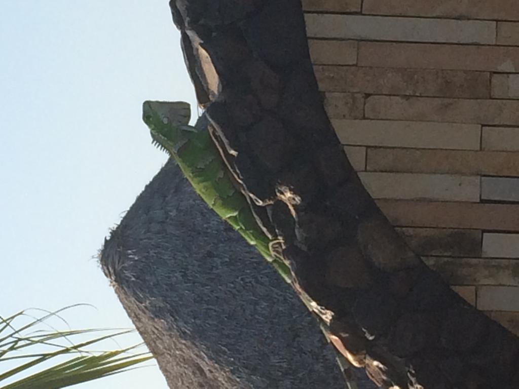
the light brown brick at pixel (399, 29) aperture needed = 0.04 m
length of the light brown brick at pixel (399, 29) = 0.38 m
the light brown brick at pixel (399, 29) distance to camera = 2.23 m
